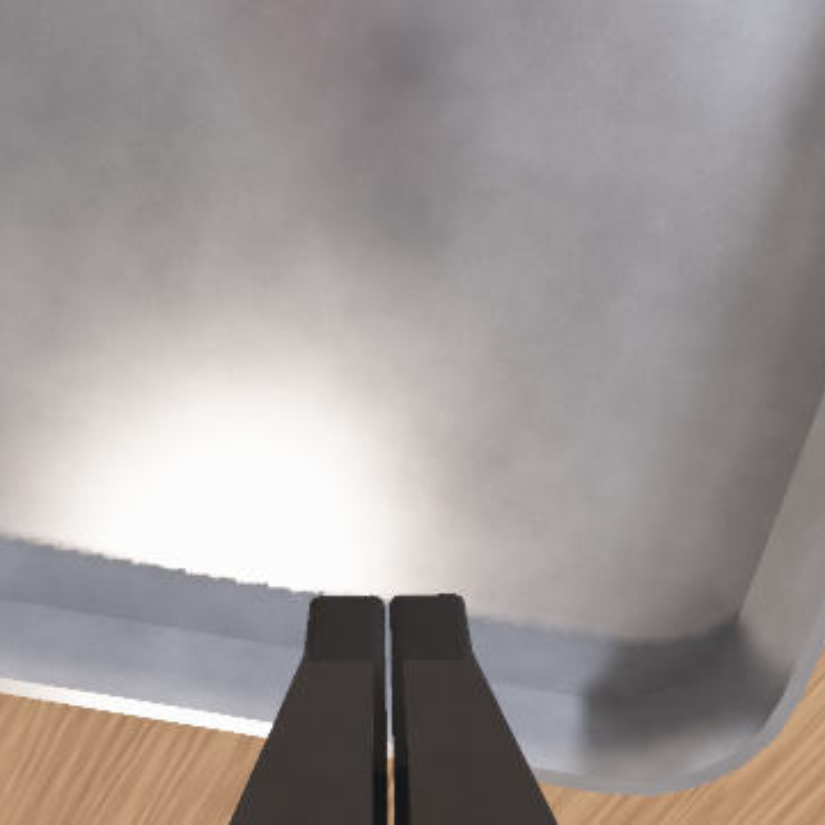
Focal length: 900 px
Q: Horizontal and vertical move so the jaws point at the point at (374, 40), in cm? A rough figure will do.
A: Just 0cm to the left and 7cm up.
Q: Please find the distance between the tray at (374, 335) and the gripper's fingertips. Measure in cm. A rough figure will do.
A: The fingertips are 15cm from the tray.
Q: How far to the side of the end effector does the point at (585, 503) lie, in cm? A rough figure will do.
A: Roughly 6cm to the right.
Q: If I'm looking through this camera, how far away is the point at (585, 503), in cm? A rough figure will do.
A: The depth is 28cm.
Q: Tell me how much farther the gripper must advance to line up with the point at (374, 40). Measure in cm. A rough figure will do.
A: About 16cm along the axis.
